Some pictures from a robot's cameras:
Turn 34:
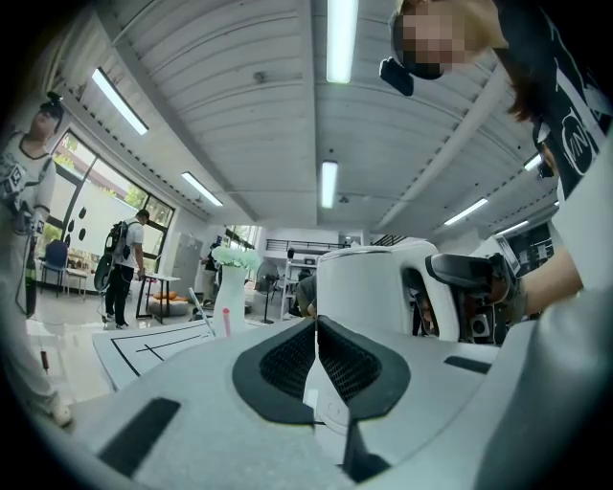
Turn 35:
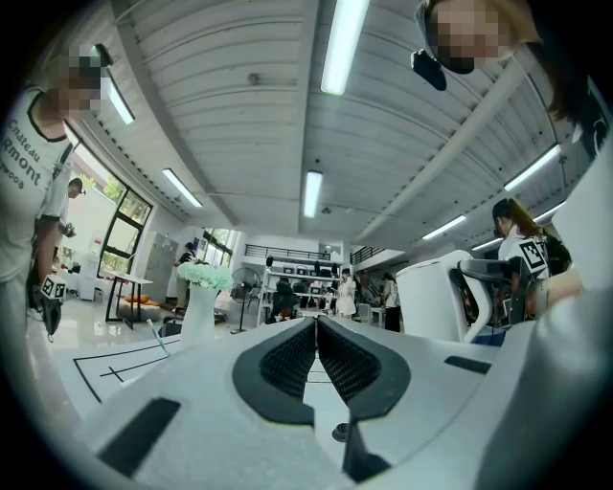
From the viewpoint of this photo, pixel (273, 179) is 2.48 m away.
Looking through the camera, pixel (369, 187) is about 2.44 m away.
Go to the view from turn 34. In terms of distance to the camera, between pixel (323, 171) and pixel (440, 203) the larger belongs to pixel (440, 203).
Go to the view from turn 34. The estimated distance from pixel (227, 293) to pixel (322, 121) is 2.11 m.
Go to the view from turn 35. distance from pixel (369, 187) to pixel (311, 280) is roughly 2.40 m
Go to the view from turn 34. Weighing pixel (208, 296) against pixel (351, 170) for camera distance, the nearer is pixel (351, 170).
